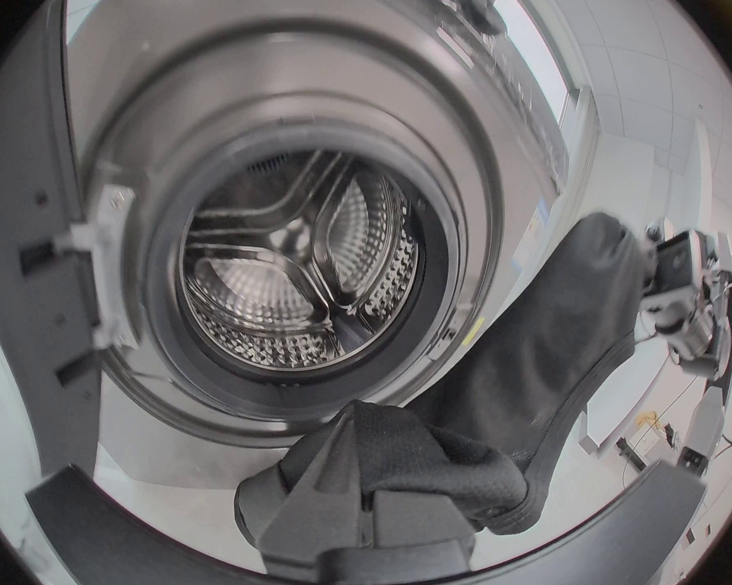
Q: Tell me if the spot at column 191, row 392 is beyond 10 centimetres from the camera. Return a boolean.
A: true
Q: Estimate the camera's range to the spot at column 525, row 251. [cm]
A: Roughly 28.4 centimetres from the viewpoint.
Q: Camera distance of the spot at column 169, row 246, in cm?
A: Maybe 10.8 centimetres.
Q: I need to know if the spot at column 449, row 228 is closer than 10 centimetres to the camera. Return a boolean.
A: false
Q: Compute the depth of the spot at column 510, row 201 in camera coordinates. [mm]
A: Around 216 millimetres.
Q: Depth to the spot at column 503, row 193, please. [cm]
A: That's 20.6 centimetres.
